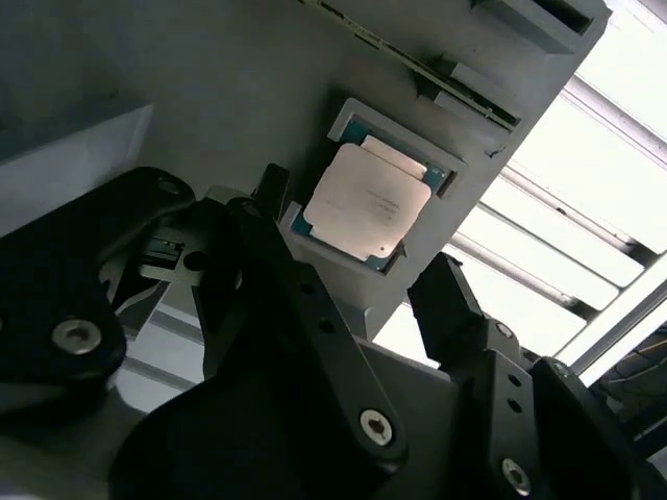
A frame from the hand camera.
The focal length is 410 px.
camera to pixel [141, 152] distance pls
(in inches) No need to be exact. around 7 in
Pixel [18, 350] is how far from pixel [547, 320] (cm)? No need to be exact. around 24 cm
